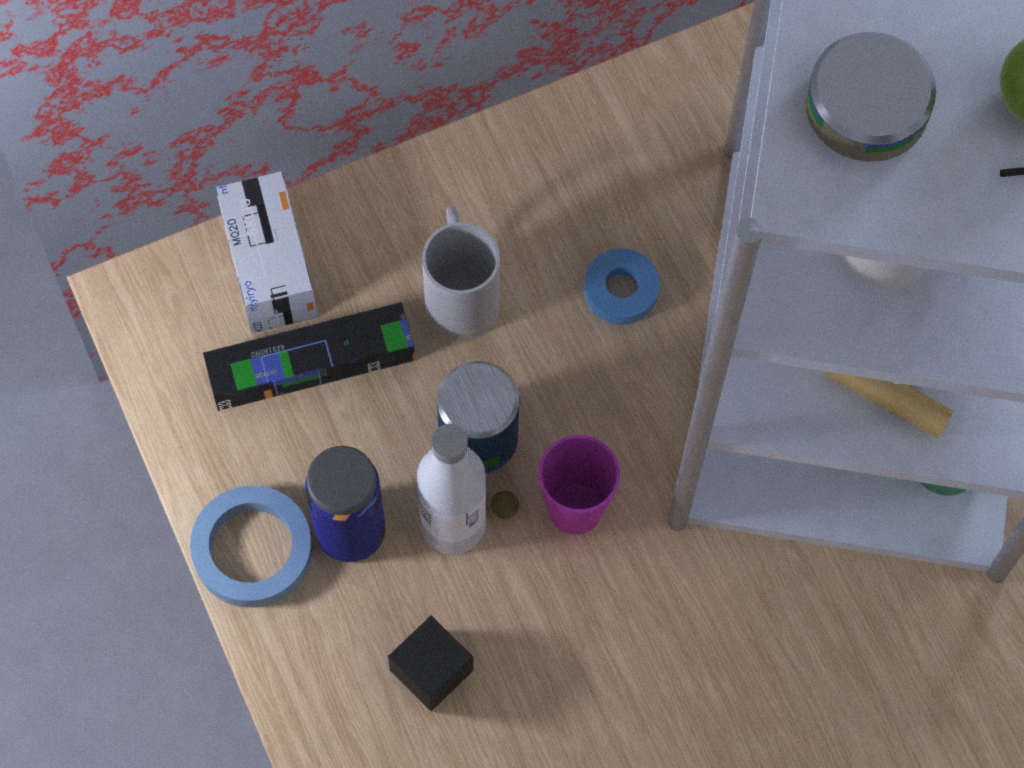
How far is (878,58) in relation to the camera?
163.4 cm

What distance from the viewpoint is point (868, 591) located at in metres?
2.216

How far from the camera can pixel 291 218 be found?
7.433ft

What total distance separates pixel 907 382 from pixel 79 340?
4.992 ft

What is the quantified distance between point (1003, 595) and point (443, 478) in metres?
0.543

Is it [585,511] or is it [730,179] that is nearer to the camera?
[585,511]

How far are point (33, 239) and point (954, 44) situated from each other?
1.732 m

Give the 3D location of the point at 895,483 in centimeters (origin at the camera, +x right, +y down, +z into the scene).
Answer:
(35.5, 9.2, 223.6)

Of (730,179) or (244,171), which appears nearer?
(730,179)

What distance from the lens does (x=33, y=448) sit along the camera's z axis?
3037mm

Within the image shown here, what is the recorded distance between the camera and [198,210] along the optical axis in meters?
2.756

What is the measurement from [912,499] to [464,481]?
440mm

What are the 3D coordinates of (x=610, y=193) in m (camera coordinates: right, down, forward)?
(0.096, -0.186, 2.356)

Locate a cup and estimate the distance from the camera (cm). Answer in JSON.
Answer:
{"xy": [578, 482], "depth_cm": 224.2}

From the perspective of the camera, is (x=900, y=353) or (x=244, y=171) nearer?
(x=900, y=353)

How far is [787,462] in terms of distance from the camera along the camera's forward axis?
2.242 m

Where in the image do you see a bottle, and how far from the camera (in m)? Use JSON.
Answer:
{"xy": [451, 492], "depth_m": 2.078}

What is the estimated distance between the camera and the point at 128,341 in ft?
7.533

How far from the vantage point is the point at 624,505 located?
7.360 feet
